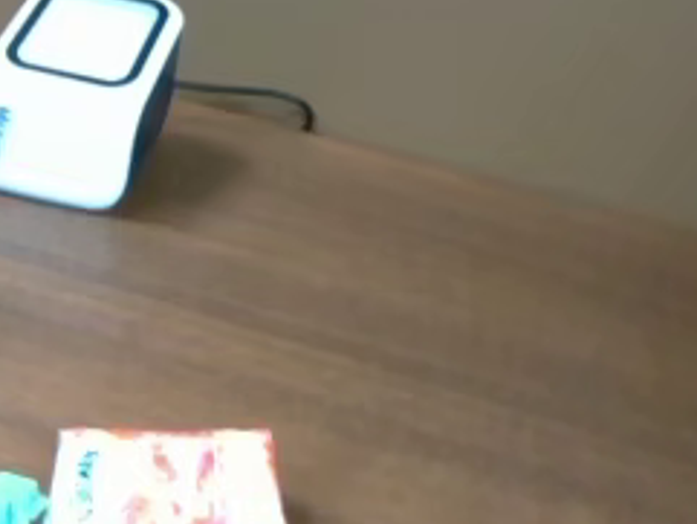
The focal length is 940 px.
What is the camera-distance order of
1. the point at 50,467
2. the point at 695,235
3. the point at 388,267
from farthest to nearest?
the point at 695,235
the point at 388,267
the point at 50,467

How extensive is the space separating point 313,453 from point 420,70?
30.6 cm

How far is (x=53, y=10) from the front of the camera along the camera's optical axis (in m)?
0.51

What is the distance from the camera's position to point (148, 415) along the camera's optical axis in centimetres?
37.9

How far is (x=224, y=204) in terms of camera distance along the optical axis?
0.53 meters

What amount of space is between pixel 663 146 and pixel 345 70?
21.2 cm

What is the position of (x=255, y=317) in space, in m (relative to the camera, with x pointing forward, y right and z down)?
(0.447, -0.043, 0.025)

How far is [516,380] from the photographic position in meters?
0.44

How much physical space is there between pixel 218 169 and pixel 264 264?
0.339 feet

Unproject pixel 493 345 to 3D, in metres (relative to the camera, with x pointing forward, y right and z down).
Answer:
(0.463, 0.071, 0.040)

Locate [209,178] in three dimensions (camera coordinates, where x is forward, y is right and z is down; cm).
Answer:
(55.3, -8.2, -5.0)

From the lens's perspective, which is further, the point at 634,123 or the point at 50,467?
the point at 634,123

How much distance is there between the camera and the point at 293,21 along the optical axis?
60.2 centimetres

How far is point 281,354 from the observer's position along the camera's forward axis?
0.43m

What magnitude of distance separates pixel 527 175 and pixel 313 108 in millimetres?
151

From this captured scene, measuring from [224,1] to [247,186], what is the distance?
0.448 ft

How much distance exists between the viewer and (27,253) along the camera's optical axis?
0.46 meters

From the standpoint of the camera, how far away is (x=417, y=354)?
1.465 ft

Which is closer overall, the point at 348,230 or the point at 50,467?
the point at 50,467

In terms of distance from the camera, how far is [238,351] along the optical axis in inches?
16.67

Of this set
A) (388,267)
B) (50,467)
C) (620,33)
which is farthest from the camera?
(620,33)

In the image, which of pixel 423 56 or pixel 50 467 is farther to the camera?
pixel 423 56

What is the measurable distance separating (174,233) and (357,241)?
100 mm
